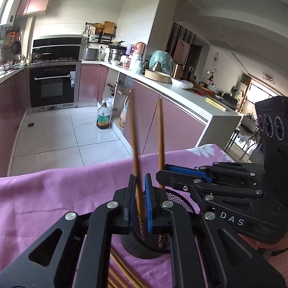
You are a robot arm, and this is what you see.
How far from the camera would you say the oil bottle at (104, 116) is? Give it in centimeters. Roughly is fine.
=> around 159 centimeters
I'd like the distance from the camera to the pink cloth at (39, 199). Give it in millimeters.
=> around 182 millimeters
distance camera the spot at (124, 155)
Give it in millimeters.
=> around 1420 millimeters
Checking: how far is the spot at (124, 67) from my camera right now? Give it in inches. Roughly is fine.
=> around 56 inches
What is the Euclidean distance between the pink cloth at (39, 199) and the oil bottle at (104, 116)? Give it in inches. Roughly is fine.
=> around 59 inches
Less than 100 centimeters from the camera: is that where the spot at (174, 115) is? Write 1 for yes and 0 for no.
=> 1
